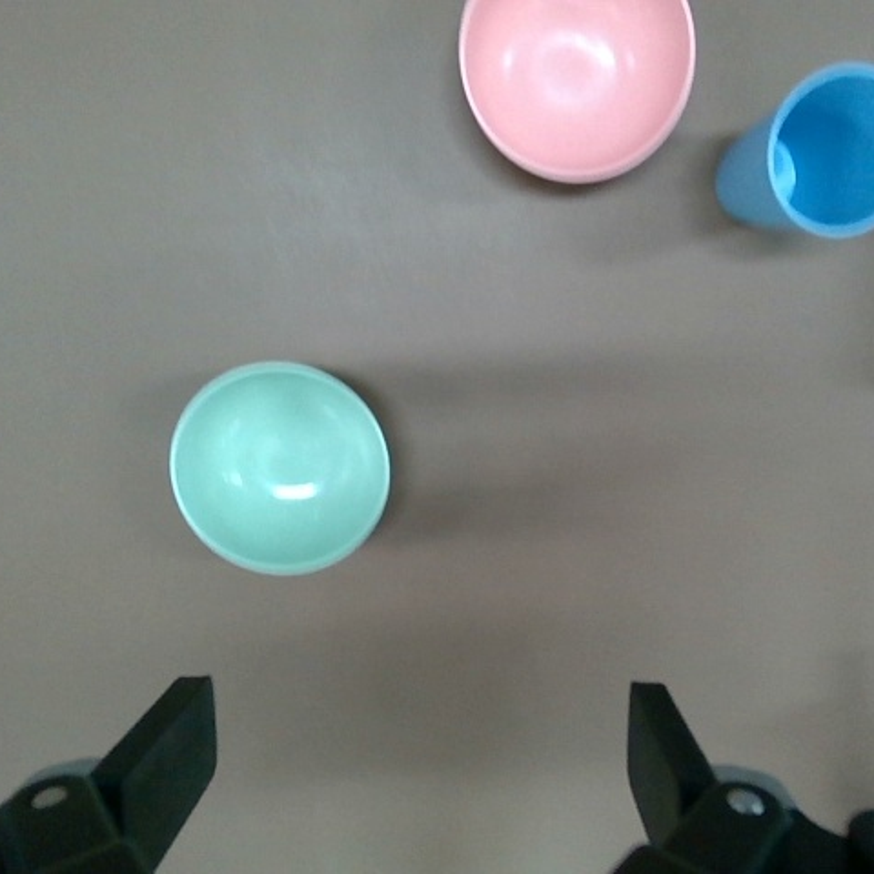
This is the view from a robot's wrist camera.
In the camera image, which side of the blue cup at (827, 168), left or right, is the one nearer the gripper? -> left
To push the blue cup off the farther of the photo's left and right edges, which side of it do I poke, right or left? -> right
